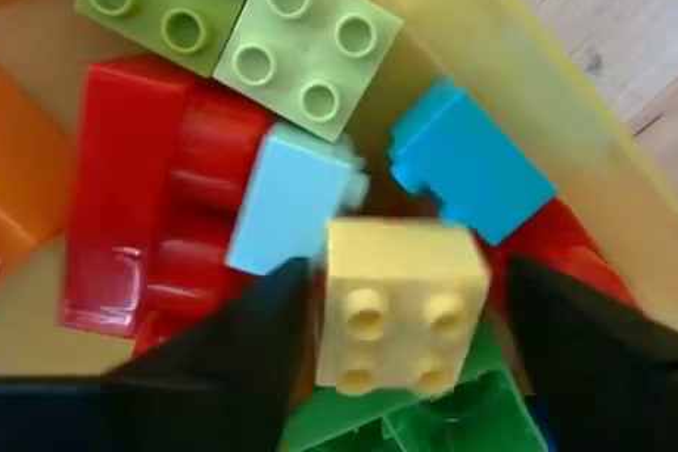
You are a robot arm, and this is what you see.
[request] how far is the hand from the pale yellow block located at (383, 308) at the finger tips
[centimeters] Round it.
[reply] 2 centimetres in a straight line.
